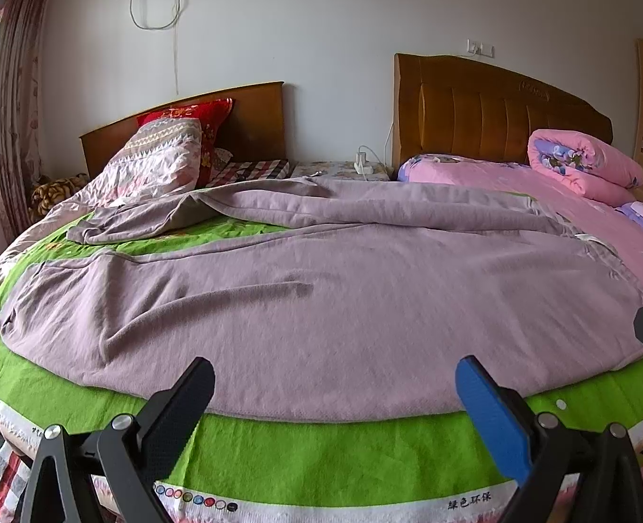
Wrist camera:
Is point (276,187) farther from the camera than point (174,271)? Answer yes or no.
Yes.
What is the distance between point (152,434) and point (171,98), measured point to point? (in cm) Leave out the unit.
188.3
Check: point (392,284) nearer than 20 cm to camera? Answer yes or no.
No.
Say the depth of point (171,98). (in cm) Leave out the unit.
138.8
how far away is point (152,434) from the camera in this shot
(in cm) Leave out the unit.
5.9
Tell me if point (111,412) is farther away than point (444,138). Answer yes or no.
No.
